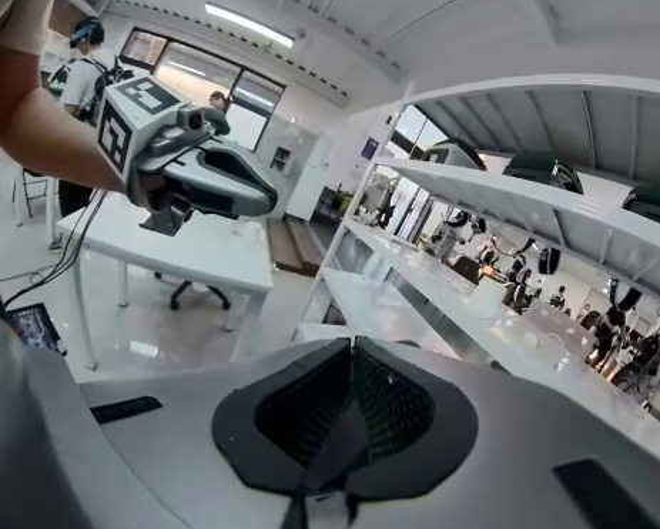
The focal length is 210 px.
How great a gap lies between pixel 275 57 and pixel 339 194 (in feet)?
9.925

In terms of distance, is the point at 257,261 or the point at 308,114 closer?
the point at 257,261

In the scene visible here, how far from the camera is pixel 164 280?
1577mm

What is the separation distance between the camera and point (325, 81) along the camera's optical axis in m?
3.363

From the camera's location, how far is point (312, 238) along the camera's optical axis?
3656mm

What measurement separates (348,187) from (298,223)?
1.483 metres

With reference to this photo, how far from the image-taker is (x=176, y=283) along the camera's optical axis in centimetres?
161.7

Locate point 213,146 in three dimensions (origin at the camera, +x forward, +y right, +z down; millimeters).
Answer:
(201, -131, -124)

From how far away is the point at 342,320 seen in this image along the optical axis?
77.25 inches

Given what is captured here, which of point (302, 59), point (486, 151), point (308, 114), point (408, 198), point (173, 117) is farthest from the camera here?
point (408, 198)

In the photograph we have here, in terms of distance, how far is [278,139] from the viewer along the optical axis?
11.440 feet

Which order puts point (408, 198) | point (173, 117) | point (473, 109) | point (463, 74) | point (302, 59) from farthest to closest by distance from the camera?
point (408, 198)
point (302, 59)
point (463, 74)
point (473, 109)
point (173, 117)

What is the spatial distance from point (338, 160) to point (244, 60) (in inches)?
113.27

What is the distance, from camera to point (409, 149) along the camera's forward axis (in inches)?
188.56

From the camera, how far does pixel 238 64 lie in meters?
3.052

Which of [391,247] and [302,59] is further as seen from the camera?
[302,59]

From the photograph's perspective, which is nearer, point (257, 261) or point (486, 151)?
point (257, 261)

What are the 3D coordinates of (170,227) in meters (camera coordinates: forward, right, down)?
(0.214, -0.180, -0.036)

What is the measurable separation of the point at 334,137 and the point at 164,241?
416.8 cm

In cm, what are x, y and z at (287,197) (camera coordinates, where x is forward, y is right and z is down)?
(406.2, -85.3, -129.3)

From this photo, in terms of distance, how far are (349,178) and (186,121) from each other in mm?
4799

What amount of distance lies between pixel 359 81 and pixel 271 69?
189.9 centimetres

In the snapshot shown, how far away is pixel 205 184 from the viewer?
0.558 ft
